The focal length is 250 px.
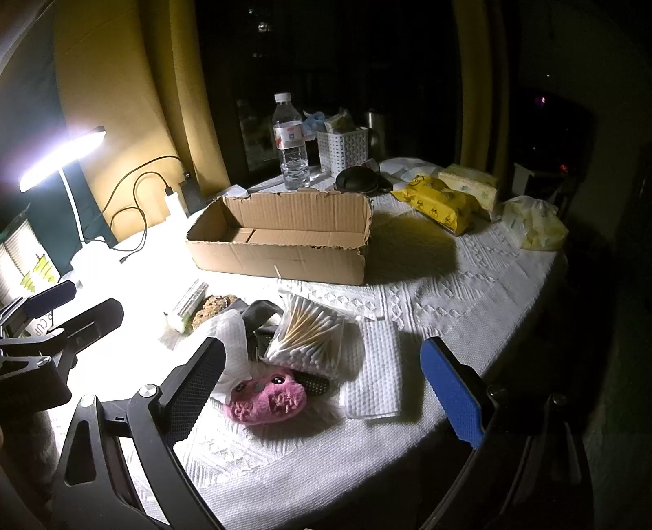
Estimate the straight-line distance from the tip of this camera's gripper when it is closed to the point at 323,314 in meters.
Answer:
0.12

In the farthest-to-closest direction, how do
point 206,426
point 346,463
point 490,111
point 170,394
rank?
point 490,111
point 206,426
point 346,463
point 170,394

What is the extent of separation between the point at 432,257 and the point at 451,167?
235mm

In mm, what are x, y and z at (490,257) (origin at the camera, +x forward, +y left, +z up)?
(338, -269, 14)

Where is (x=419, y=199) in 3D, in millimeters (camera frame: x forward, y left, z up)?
(407, -169, 116)

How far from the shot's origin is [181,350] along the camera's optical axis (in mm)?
263

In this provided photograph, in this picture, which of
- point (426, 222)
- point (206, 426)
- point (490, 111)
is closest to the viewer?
point (206, 426)

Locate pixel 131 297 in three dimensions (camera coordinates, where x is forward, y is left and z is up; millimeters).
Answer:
(333, 325, -54)

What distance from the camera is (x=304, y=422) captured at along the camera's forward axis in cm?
20.0

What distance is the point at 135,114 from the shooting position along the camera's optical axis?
0.30 metres

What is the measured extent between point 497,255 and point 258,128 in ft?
2.00

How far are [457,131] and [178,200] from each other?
2.873ft

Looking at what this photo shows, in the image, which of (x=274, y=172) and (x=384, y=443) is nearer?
(x=384, y=443)

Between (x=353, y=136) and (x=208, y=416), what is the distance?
1.938 feet

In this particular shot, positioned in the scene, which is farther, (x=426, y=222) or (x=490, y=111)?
(x=490, y=111)

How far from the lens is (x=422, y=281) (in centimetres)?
32.0

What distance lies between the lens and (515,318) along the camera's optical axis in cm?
25.1

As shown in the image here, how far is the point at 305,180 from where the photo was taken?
55.5cm

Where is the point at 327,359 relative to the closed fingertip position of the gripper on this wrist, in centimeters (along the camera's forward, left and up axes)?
(9.3, -0.3, -5.0)

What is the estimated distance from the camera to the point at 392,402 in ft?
0.64

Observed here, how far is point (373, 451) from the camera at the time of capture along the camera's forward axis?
6.81 inches

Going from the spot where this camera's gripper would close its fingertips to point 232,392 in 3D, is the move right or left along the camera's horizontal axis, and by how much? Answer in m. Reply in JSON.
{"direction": "left", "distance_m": 0.083}

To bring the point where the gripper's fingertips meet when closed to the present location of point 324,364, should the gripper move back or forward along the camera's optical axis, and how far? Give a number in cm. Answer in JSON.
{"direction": "forward", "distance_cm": 9.0}

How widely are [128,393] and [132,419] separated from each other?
0.869 ft

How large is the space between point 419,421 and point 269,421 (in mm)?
137

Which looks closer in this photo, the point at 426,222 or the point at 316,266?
the point at 316,266

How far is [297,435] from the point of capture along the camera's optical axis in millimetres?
191
